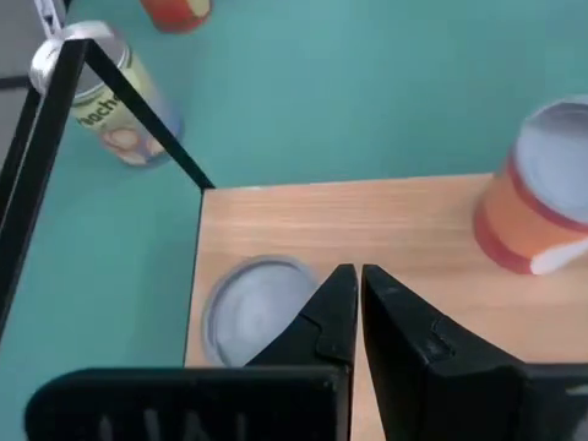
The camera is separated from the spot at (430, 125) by 313mm.
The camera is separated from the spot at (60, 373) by 301mm.
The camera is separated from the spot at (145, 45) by 402mm.
